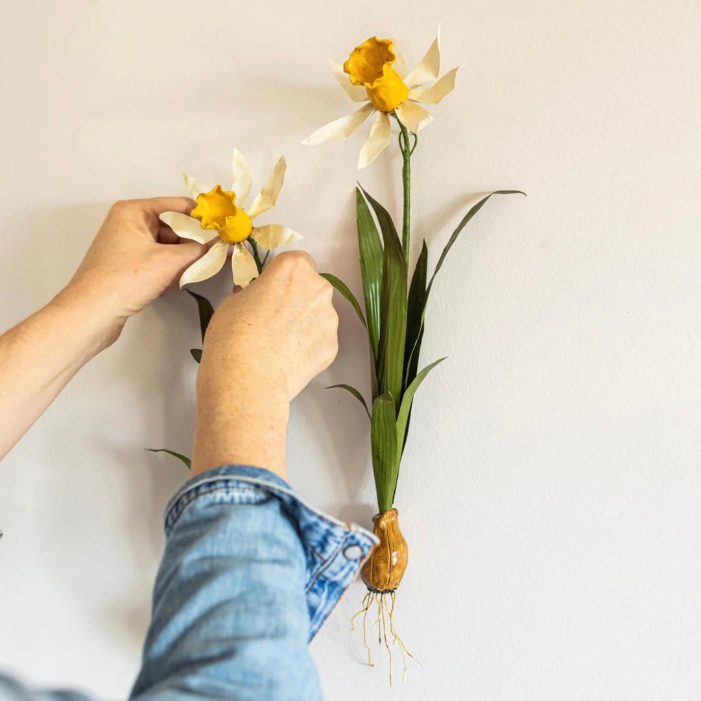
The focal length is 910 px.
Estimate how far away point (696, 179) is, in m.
0.79
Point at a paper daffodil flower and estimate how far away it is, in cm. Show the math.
Pixel: (385, 94)
Edge pixels: (306, 144), (439, 56)
Size in the image = sqrt((439 - 306)^2 + (144 - 56)^2) = 159 px
Actual size: about 14.0 cm
Depth = focal length * actual size / size in the image = 910 * 14.0 / 159 = 80.1 cm
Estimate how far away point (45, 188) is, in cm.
97.1
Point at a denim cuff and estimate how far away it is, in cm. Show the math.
Pixel: (308, 521)
Edge pixels: (201, 473), (356, 574)
Size in the image = sqrt((356 - 201)^2 + (574 - 473)^2) = 185 px
Actual size: about 13.3 cm
Depth = focal length * actual size / size in the image = 910 * 13.3 / 185 = 65.4 cm
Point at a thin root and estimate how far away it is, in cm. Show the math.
Pixel: (382, 628)
Edge pixels: (369, 591), (403, 682)
Size in the image = sqrt((403 - 369)^2 + (682 - 591)^2) = 97 px
Actual size: about 9.3 cm
Depth = focal length * actual size / size in the image = 910 * 9.3 / 97 = 87.2 cm
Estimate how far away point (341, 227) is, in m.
0.88
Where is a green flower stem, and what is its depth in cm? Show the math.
Pixel: (406, 188)
Edge pixels: (398, 120), (406, 263)
Size in the image = sqrt((406 - 398)^2 + (263 - 120)^2) = 143 px
Actual size: about 12.9 cm
Depth = focal length * actual size / size in the image = 910 * 12.9 / 143 = 82.1 cm
